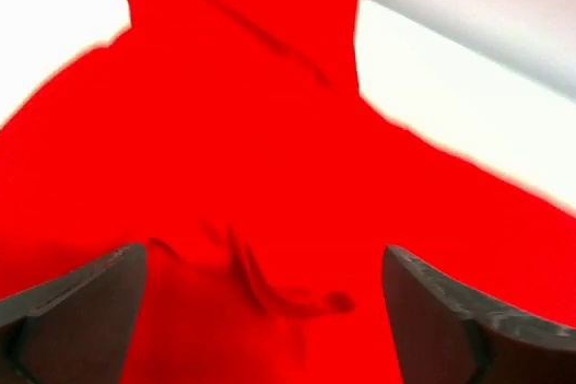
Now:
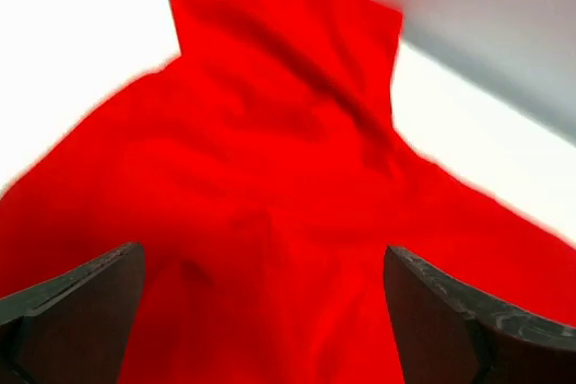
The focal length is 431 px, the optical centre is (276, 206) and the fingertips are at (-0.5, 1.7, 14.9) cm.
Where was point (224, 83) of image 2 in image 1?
[179, 56]
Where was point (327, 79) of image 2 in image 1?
[288, 49]
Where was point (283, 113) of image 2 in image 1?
[244, 85]
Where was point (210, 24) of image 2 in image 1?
out of view
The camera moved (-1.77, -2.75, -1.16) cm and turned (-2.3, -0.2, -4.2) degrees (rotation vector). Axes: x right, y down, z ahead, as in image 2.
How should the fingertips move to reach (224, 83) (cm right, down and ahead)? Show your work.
Same point in image 1: (179, 56)
Lens distortion: small
Corrected for the turn = (179, 56) rotated by (2.3, 0.2, 4.2) degrees = (191, 30)
Parallax in y = 30 - 83 = -53 px
Pixels from centre = 30 - 206 = -176 px
Depth = (focal length · move down - pixels from centre · move ahead) / parallax = (431 · (-2.75) - (-176) · (-1.16)) / (-53) = (-1185.25 - 204.16) / (-53) = -1389.41 / (-53) = 26.2 cm
Right of the camera = (x - centre x) · depth / focal length = (224 - 276) · 26.2 / 431 = -3.2 cm
Down from the camera = (y - centre y) · depth / focal length = (83 - 206) · 26.2 / 431 = -7.5 cm
Offset = (right, down, depth) - fingertips = (-3.2, -7.5, 26.2) - (-0.5, 1.7, 14.9) = (-2.7, -9.2, 11.3) cm
Between the fingers? no
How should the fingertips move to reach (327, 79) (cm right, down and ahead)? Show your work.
Same point in image 1: (288, 49)
Lens distortion: small
Corrected for the turn = (288, 49) rotated by (2.3, 0.2, 4.2) degrees = (302, 30)
Parallax in y = 30 - 79 = -49 px
Pixels from centre = 30 - 206 = -176 px
Depth = (focal length · move down - pixels from centre · move ahead) / parallax = (431 · (-2.75) - (-176) · (-1.16)) / (-49) = (-1185.25 - 204.16) / (-49) = -1389.41 / (-49) = 28.4 cm
Right of the camera = (x - centre x) · depth / focal length = (327 - 276) · 28.4 / 431 = 3.4 cm
Down from the camera = (y - centre y) · depth / focal length = (79 - 206) · 28.4 / 431 = -8.4 cm
Offset = (right, down, depth) - fingertips = (3.4, -8.4, 28.4) - (-0.5, 1.7, 14.9) = (3.9, -10.1, 13.5) cm
Between the fingers? no
